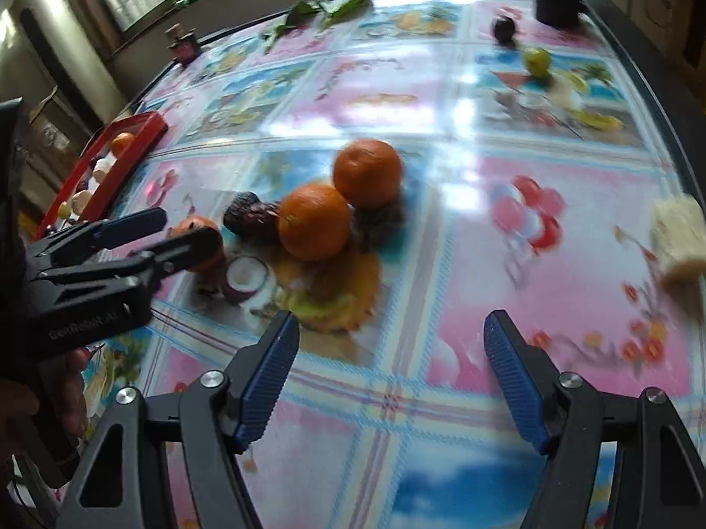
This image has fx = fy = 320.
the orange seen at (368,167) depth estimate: 14.8 centimeters.
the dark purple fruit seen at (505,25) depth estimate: 23.9 centimeters.
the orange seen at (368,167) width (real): 3.4 centimeters.
